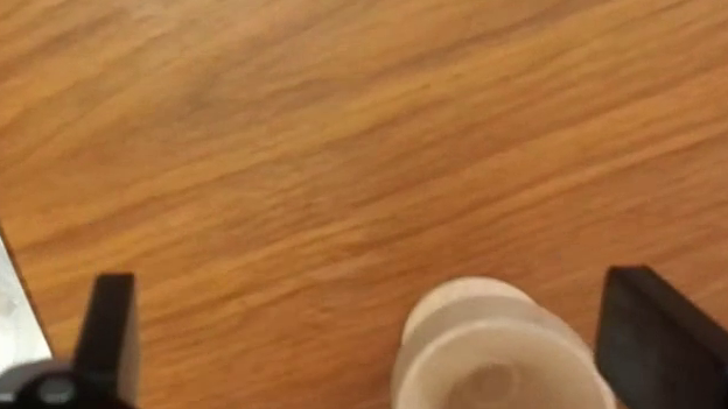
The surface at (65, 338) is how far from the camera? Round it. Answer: 10 inches.
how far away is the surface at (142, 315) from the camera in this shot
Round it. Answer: 10 inches.
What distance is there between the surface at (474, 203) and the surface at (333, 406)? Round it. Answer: 3 inches.
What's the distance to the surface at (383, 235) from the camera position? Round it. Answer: 10 inches.
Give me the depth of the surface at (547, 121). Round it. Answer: 10 inches.
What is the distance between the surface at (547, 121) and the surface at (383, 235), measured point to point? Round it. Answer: 2 inches.
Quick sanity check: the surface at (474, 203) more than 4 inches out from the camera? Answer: Yes.
